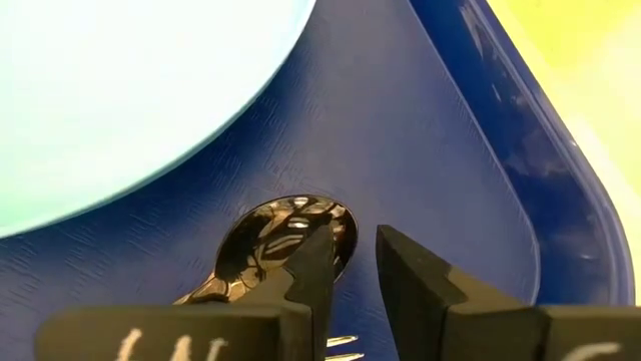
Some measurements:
in-plane offset from the gripper's centerline to the plate at (132, 75):
left 0.09 metres, up 0.05 metres
